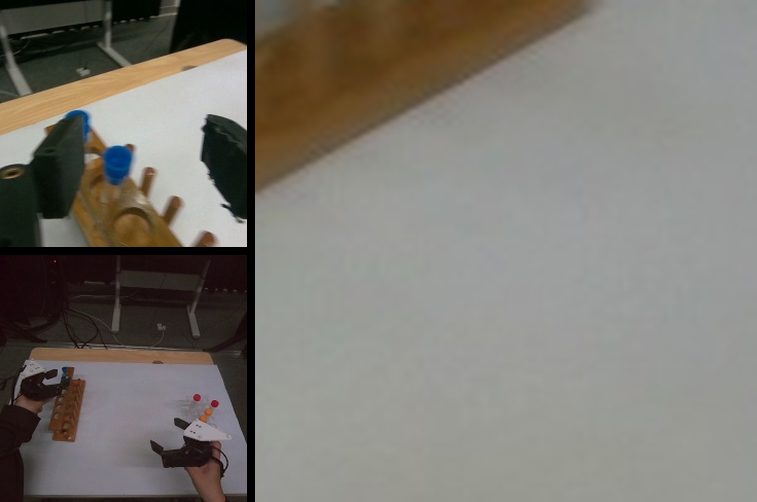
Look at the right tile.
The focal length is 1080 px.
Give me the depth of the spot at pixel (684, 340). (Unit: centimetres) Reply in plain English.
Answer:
Roughly 31.5 cm.
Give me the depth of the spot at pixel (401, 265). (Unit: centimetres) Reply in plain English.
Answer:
Roughly 34.7 cm.
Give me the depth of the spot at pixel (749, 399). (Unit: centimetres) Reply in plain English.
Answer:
Roughly 29.6 cm.
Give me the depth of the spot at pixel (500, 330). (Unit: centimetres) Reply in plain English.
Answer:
Roughly 32.3 cm.
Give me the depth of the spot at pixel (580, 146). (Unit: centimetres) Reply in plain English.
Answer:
Roughly 39.2 cm.
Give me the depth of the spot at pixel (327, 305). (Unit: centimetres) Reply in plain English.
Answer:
Roughly 33.4 cm.
